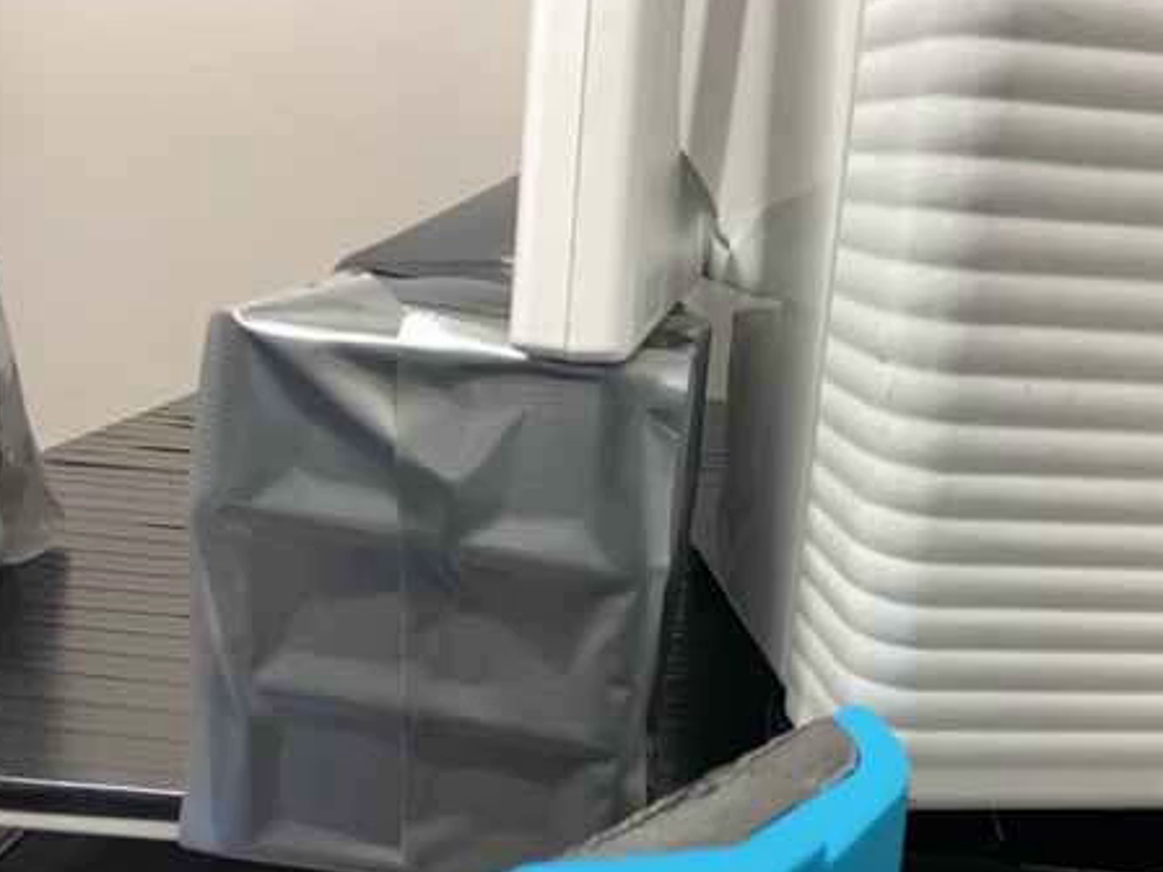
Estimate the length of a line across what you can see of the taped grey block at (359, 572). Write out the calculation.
Actual size ≈ 8.7 cm
Edges: (193, 555), (668, 604)
Size in the image = √((668 - 193)² + (604 - 555)²) = 478 px
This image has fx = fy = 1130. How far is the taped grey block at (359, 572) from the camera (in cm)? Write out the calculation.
Distance from the camera = focal length × actual size / size in the image = 1130 × 8.7 / 478 = 20.6 cm
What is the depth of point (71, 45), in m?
0.700
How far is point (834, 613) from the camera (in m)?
0.198
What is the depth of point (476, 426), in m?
0.195
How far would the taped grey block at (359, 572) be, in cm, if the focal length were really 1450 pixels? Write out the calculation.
Distance from the camera = focal length × actual size / size in the image = 1450 × 8.7 / 478 = 26.4 cm
